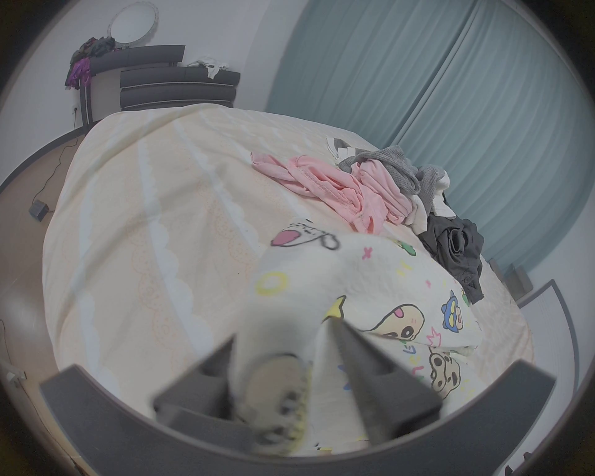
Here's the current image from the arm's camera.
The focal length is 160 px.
[request] Report the depth value at the surface at column 411, row 189.
A. 11.3 cm B. 16.4 cm C. 23.8 cm
[reply] C
[request] Please determine how far apart the surface at column 363, row 130 and the surface at column 240, row 277 are.
A. 253.5 cm B. 401.6 cm C. 636.2 cm D. 160.1 cm
[reply] D
[request] which one closer to camera, the surface at column 192, row 330 or the surface at column 240, row 277?
A. the surface at column 240, row 277 B. the surface at column 192, row 330
[reply] B
[request] In this picture, how far from the camera is the surface at column 204, row 232?
A. 8.0 cm B. 4.7 cm C. 22.9 cm D. 13.5 cm
[reply] D
[request] Out of the surface at column 389, row 227 and the surface at column 325, row 138, which is closer in?
A. the surface at column 389, row 227 B. the surface at column 325, row 138
[reply] A
[request] how far away is the surface at column 363, row 130 from the camera in this shot
A. 32.4 cm B. 120.6 cm C. 62.5 cm D. 232.7 cm
[reply] B
